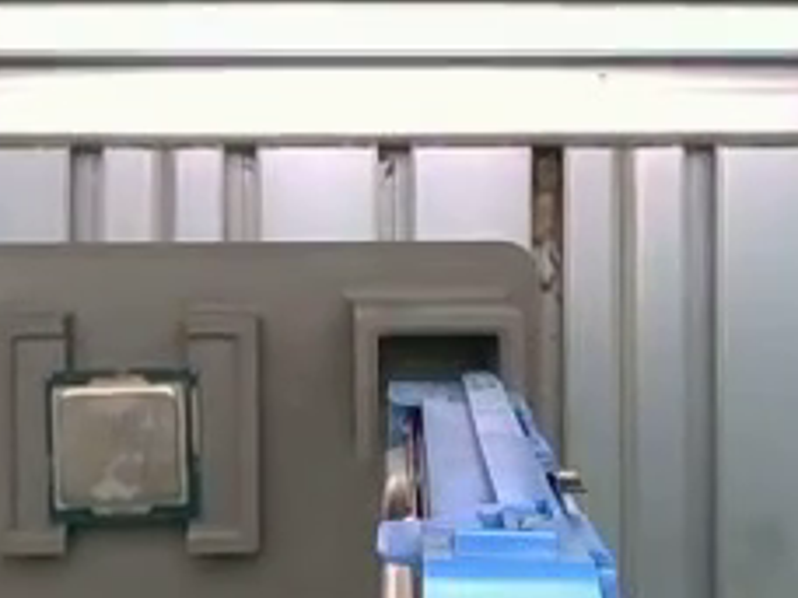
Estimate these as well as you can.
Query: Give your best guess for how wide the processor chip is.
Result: 1.4in
